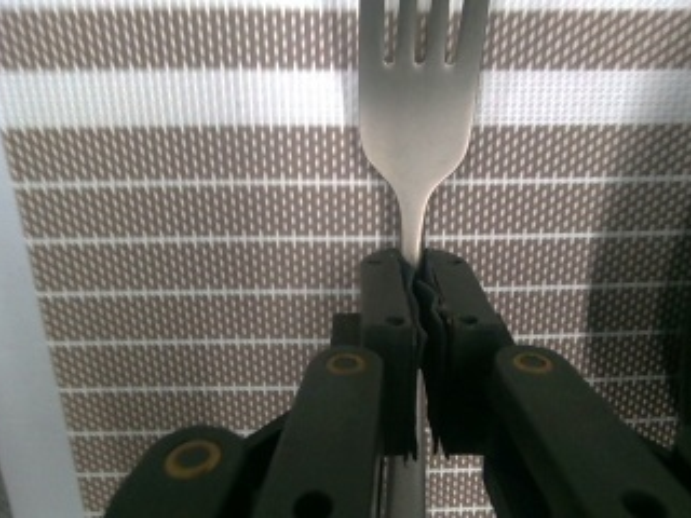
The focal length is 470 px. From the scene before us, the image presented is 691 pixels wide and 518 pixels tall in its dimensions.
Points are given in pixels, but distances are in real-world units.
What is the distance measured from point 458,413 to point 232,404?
6.8cm

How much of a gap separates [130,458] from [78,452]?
0.045 ft

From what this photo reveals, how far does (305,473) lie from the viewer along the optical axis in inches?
1.97

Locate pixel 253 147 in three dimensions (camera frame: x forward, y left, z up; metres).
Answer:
(0.103, 0.020, 0.024)

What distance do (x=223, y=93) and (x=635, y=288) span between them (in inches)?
4.16

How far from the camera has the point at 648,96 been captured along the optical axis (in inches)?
3.87

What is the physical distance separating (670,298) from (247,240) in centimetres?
10.4

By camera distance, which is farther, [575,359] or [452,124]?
[575,359]

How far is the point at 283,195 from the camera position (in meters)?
0.106

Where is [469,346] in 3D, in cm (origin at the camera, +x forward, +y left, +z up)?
(7.3, -1.9, -1.4)

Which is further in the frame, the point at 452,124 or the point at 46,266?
the point at 46,266

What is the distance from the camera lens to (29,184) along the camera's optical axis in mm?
107

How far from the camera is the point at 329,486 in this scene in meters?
0.048

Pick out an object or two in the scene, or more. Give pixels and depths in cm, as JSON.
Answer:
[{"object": "fork", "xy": [415, 98], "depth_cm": 9.5}, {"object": "striped mat", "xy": [182, 162], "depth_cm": 10.4}]

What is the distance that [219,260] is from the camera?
111mm

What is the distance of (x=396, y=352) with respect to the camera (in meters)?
0.073

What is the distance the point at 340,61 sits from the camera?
0.319 feet
